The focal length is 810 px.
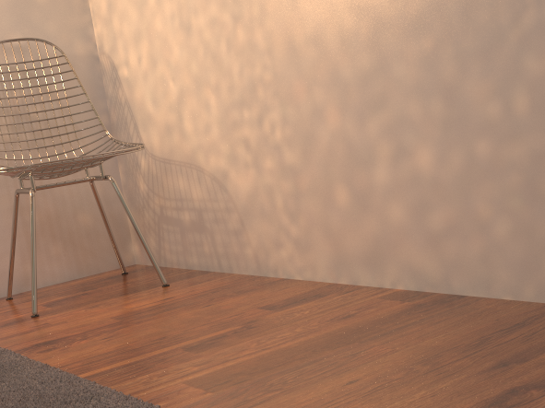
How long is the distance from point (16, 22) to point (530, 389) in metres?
2.38

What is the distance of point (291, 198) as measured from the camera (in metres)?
2.46

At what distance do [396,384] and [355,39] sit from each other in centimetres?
104

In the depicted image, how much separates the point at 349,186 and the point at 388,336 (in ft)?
2.04

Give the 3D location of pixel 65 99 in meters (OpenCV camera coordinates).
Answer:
(-0.78, -0.40, 3.14)

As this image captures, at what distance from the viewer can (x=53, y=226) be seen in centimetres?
309

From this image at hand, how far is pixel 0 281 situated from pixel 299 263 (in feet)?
3.91

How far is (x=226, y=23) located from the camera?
257 cm

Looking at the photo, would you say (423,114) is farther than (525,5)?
Yes

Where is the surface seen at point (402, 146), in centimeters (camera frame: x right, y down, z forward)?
(32, -14, 209)

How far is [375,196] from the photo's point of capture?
7.19ft

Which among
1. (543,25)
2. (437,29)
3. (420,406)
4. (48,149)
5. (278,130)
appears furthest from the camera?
(48,149)

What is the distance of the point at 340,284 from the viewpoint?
2346 millimetres

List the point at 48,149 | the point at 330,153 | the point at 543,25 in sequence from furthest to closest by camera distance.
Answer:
the point at 48,149, the point at 330,153, the point at 543,25

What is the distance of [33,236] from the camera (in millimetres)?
2547

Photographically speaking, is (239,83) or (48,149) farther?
(48,149)

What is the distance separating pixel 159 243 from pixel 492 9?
65.4 inches

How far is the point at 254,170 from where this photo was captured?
8.46ft

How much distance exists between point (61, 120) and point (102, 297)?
0.81 m

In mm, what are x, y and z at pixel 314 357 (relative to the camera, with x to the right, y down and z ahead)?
(88, 312, 1647)

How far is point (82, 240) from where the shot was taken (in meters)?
3.17

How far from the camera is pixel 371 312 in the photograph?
1962 mm

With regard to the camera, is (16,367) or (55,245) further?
(55,245)
